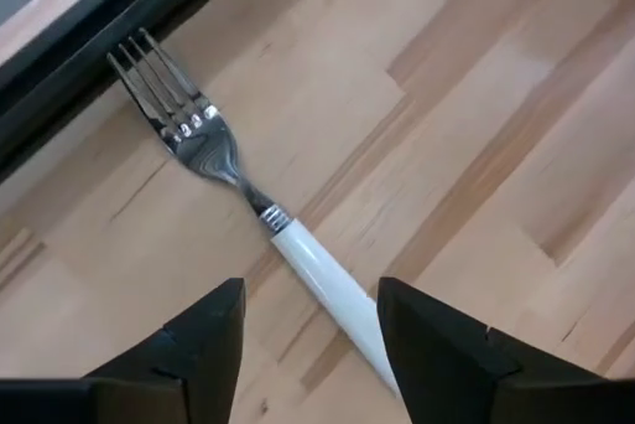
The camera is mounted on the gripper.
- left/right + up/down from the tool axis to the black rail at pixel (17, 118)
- The alignment correction needed for the black rail at pixel (17, 118) in the end effector's frame is 9.7cm left and 4.4cm up.
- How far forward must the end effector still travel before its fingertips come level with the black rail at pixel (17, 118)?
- The remaining forward travel before the fingers are even with the black rail at pixel (17, 118) is 3.9cm.
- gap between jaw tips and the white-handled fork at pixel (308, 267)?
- The white-handled fork at pixel (308, 267) is located 4.0cm from the end effector's fingertips.
